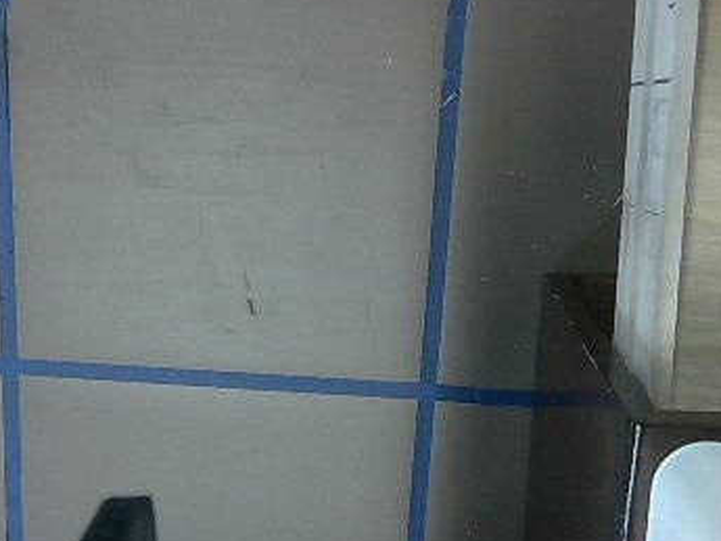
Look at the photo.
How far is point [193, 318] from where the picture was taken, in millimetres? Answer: 550 mm or so.
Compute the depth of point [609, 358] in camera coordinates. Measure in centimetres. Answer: Point [609, 358] sits about 39.4 cm away.
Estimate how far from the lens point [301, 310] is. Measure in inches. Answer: About 21.5 in from the camera.
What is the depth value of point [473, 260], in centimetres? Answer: Around 53.4 cm.
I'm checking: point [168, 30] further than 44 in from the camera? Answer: no
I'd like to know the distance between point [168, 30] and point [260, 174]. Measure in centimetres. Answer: Somewhere around 8.9 cm.
